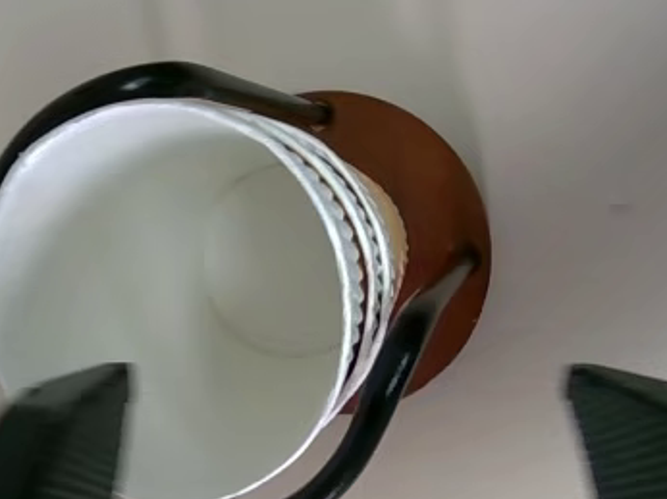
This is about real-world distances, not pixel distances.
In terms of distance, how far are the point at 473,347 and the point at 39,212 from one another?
14.5 cm

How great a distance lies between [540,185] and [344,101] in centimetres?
6.6

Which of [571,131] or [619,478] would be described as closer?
[619,478]

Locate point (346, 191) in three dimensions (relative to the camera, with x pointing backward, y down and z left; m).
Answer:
(-0.155, -0.011, -0.002)

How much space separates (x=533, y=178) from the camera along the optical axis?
0.242 meters

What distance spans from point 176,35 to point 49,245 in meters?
0.122

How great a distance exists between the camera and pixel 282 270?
24.4cm

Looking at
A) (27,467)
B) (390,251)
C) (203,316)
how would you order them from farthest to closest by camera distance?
(203,316)
(390,251)
(27,467)

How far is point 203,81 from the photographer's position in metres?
0.136

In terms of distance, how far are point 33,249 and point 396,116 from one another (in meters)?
0.121

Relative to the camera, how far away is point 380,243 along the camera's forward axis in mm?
166

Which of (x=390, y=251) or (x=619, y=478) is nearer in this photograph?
(x=619, y=478)

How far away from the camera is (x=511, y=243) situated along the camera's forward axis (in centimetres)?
24.4

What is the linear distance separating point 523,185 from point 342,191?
0.107m

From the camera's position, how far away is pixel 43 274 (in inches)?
6.20

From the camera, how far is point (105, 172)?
6.37 inches

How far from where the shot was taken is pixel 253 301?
24.7cm

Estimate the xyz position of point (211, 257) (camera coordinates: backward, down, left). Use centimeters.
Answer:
(-24.9, 0.3, 4.1)

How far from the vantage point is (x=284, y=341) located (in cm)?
24.3

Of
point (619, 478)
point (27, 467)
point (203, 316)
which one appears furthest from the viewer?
point (203, 316)

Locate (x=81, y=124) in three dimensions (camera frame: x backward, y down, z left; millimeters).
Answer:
(-138, -23, 46)

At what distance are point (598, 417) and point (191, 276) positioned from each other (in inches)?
6.22

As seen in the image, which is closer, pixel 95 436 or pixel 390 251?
pixel 95 436
